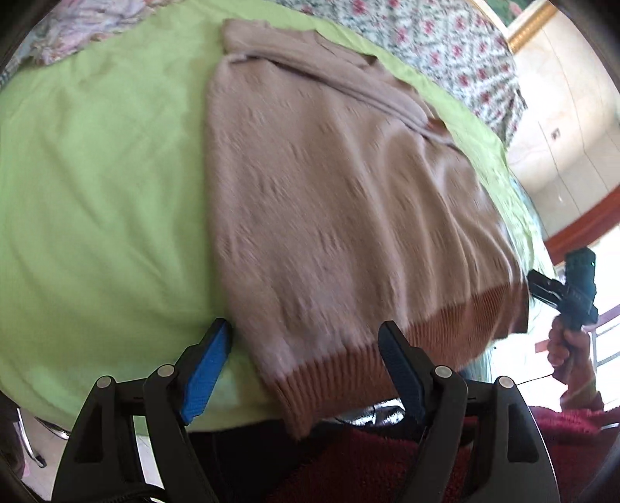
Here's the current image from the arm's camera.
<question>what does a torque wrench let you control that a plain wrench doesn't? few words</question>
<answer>how tightly a fastener is turned</answer>
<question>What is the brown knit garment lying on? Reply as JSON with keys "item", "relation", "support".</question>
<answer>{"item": "brown knit garment", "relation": "on", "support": "green cloth"}</answer>
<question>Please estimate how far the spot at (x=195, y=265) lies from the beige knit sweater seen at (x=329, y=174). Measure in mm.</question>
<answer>About 110 millimeters, straight-line.</answer>
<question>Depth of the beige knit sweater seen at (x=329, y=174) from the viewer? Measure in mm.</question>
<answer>About 164 millimeters from the camera.</answer>
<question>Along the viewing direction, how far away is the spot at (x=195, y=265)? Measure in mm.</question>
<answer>Depth: 110 millimeters.</answer>
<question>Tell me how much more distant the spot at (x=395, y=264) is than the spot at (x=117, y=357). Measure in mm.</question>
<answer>Roughly 78 millimeters farther from the camera.</answer>
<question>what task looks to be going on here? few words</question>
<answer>folding a garment</answer>
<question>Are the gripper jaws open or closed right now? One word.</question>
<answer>open</answer>
